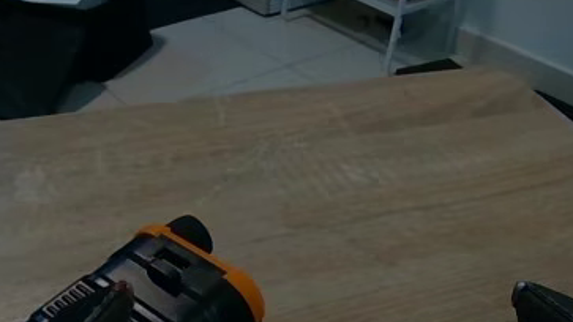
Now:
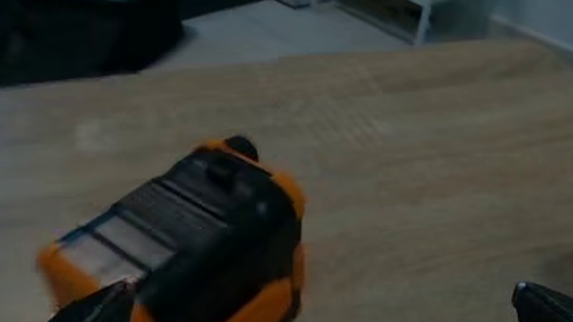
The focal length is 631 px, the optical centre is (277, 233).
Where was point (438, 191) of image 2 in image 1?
[415, 250]
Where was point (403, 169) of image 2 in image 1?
[377, 224]
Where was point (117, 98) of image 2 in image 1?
[66, 140]
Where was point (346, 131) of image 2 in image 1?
[315, 179]
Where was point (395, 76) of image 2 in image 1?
[367, 113]
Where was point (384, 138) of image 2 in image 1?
[356, 186]
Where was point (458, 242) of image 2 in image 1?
[438, 312]
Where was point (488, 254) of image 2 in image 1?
out of view
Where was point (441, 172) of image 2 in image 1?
[418, 227]
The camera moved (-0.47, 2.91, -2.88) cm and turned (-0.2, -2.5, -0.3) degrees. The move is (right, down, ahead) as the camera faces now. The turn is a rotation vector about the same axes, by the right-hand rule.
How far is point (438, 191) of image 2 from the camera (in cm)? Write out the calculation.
Match in image 1: (415, 250)
Lens distortion: small
Without the rotation = (415, 250) rotated by (0.2, 2.5, 0.3) degrees = (444, 249)
Disparity in y = 249 - 191 = 58 px
Pixels from centre = 249 - 233 = 16 px
Depth = (focal length · move down - pixels from centre · move ahead) / disparity = (631 · 2.91 - 16 · (-2.88)) / 58 = (1836.21 - (-46.08)) / 58 = 1882.29 / 58 = 32.5 cm
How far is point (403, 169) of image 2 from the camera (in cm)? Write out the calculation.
Match in image 1: (377, 224)
Lens distortion: small
Without the rotation = (377, 224) rotated by (0.2, 2.5, 0.3) degrees = (405, 222)
Disparity in y = 222 - 169 = 53 px
Pixels from centre = 222 - 233 = -11 px
Depth = (focal length · move down - pixels from centre · move ahead) / disparity = (631 · 2.91 - (-11) · (-2.88)) / 53 = (1836.21 - 31.68) / 53 = 1804.53 / 53 = 34.0 cm
